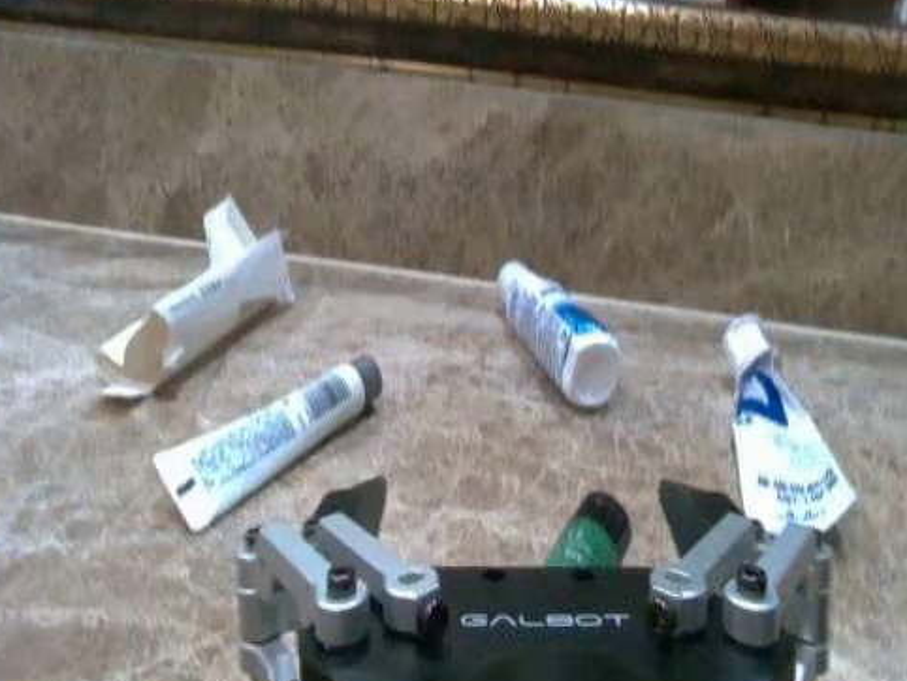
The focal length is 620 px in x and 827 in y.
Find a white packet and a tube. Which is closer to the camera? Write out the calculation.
White packet: at (247, 277), depth ≈ 39.7 cm
Tube: at (213, 471), depth ≈ 26.7 cm
Comparison: 26.7 < 39.7
Closer to the camera: tube
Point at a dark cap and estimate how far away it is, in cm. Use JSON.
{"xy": [367, 371], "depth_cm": 33.5}
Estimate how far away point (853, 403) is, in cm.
40.4
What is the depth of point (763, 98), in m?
0.46
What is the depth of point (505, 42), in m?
0.47
